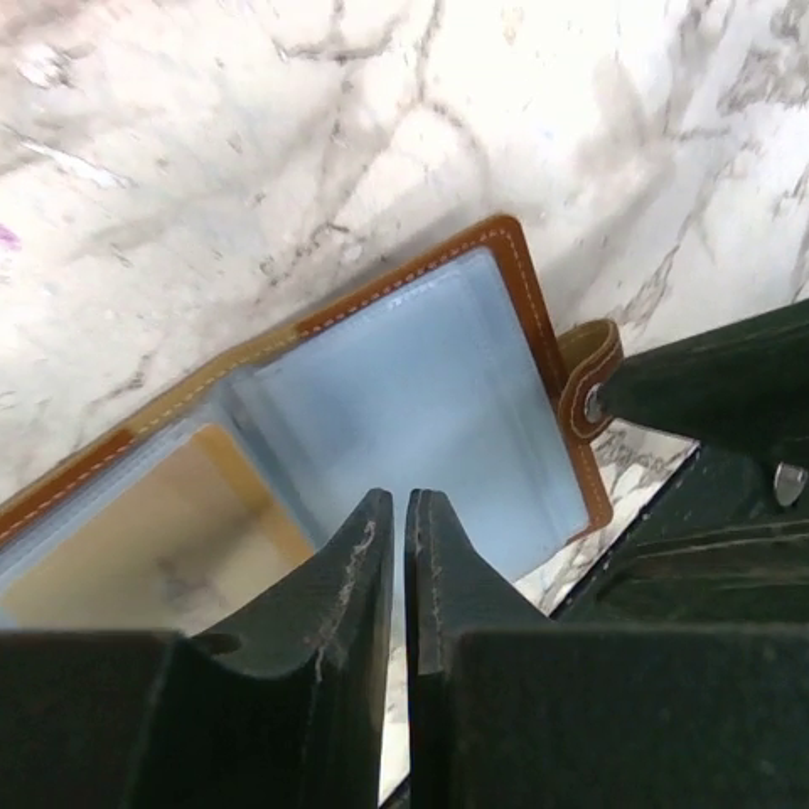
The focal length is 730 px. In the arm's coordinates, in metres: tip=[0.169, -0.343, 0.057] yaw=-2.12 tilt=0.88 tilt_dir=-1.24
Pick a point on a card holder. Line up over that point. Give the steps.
Card holder: at (417, 388)
Where the gripper would land: (333, 470)
Gap right in the picture ≈ 0.018 m
Gap up in the picture ≈ 0.019 m
Picture right, in the arm's axes = (cos(yaw), sin(yaw)) = (cos(-2.12), sin(-2.12)) = (-0.522, -0.853)
Picture up, in the arm's axes = (-sin(yaw), cos(yaw)) = (0.853, -0.522)
Move = gap right · picture right + gap up · picture up = 0.018 · (-0.522, -0.853) + 0.019 · (0.853, -0.522) = (0.007, -0.025) m
Goal = tip + move = (0.169, -0.343) + (0.007, -0.025) = (0.176, -0.368) m
Length of the move = √(0.007² + (-0.025)²) = 0.026 m
Lined up already (within 0.02 m)? 0.026 ≥ 0.02, so no
